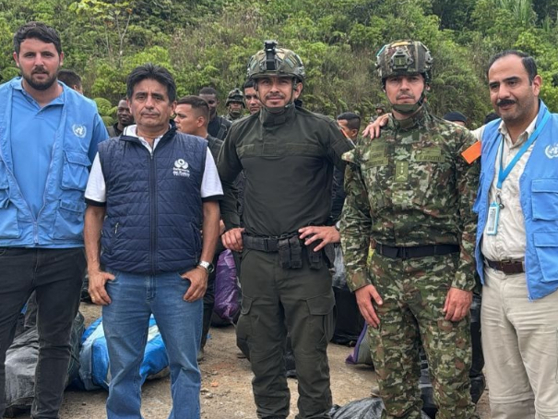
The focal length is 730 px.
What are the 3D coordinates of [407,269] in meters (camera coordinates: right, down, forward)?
(0.58, 0.27, 3.26)

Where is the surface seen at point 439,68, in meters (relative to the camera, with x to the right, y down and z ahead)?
(4.05, -3.56, 18.22)

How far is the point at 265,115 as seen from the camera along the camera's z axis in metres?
3.85

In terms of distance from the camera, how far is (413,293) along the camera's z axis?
3.23 m

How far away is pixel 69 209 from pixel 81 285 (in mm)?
473

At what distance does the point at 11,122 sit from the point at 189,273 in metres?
1.16

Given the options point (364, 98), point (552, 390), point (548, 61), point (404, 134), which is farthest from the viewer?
point (548, 61)

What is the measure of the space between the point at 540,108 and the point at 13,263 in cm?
263

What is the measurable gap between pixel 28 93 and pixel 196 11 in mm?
19349

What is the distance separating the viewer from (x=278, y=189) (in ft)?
12.4

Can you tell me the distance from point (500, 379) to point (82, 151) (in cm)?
239

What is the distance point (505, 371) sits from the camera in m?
3.05

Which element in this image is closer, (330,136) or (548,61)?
(330,136)

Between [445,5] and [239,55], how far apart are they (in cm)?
932

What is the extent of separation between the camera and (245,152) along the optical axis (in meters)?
3.88

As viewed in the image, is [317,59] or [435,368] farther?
[317,59]

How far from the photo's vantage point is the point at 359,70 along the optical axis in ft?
57.7

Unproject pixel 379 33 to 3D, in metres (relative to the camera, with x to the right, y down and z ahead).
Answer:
(2.67, -4.64, 19.28)

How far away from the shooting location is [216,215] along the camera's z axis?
395 centimetres

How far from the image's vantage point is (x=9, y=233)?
380 centimetres

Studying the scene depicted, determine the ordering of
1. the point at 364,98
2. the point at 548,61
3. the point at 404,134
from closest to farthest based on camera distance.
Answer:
the point at 404,134
the point at 364,98
the point at 548,61

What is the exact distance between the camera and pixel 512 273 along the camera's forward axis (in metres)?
2.95
